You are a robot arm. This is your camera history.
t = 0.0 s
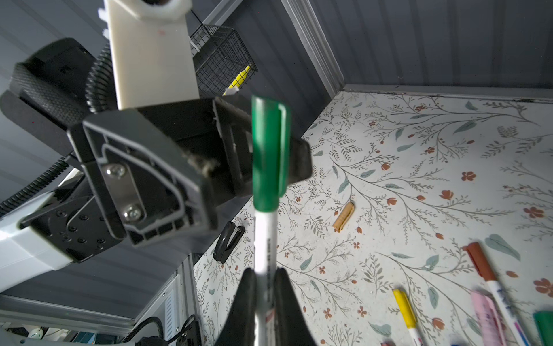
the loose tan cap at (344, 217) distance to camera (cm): 37.7
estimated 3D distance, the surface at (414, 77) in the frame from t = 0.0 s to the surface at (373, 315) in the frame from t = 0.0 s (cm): 49.0
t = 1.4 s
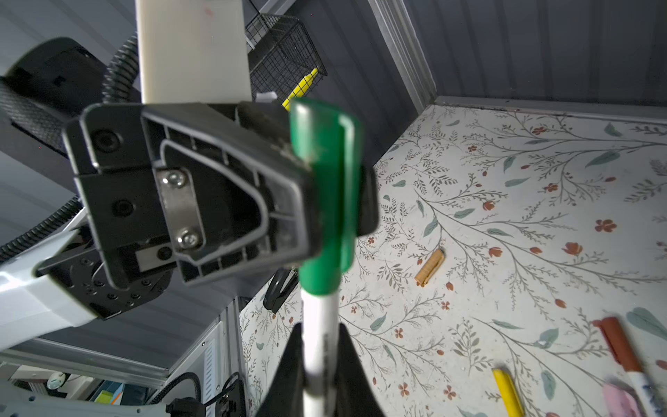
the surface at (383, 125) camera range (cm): 63.7
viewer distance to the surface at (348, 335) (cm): 8.4
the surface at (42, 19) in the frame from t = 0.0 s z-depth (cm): 35.2
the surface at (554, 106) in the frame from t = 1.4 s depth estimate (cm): 38.8
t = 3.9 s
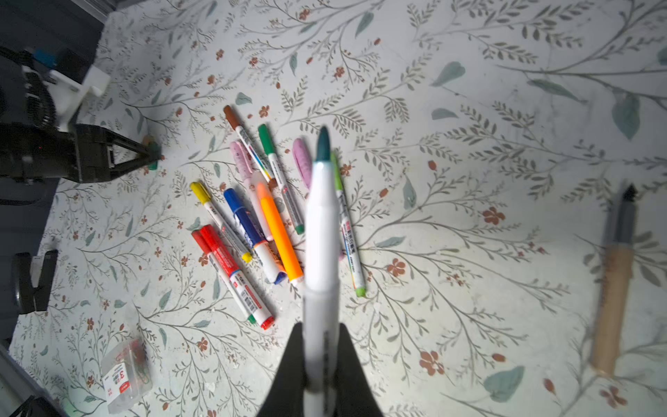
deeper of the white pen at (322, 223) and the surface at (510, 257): surface at (510, 257)
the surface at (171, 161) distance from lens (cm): 36.7
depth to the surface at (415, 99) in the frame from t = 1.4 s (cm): 64.2
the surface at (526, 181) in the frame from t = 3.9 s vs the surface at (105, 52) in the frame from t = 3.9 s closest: surface at (526, 181) in the frame from t = 3.9 s
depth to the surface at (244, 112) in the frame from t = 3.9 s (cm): 32.5
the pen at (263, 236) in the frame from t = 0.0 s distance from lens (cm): 7.6
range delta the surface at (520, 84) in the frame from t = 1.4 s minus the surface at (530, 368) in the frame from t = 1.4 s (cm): 19.5
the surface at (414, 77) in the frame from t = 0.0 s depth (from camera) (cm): 46.6
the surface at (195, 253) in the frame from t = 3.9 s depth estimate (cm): 31.7
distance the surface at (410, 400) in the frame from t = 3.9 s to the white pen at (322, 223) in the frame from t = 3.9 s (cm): 21.5
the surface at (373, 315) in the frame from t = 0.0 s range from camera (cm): 27.9
